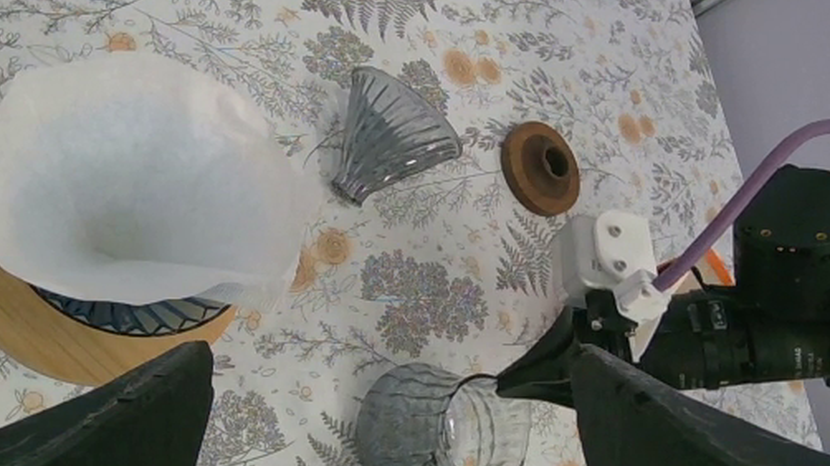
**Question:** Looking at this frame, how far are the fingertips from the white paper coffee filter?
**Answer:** 16.1 cm

